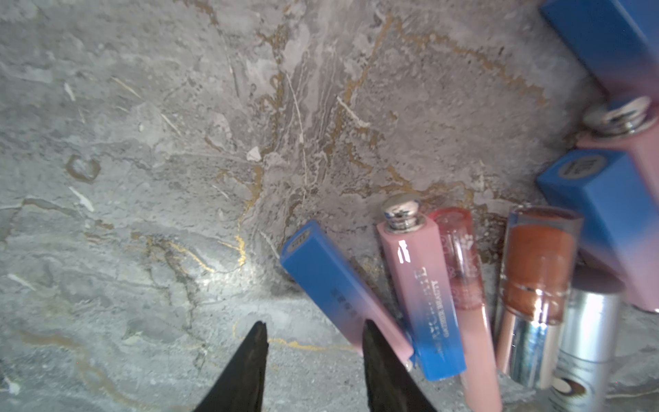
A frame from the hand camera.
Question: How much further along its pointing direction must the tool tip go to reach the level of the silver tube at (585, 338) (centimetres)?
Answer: 0.8

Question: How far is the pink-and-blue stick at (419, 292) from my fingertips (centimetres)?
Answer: 4.6

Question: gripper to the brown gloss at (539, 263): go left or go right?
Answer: right

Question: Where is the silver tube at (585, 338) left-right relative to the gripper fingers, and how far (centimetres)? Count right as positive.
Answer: 12.4

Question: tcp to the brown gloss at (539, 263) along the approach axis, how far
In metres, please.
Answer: 0.014

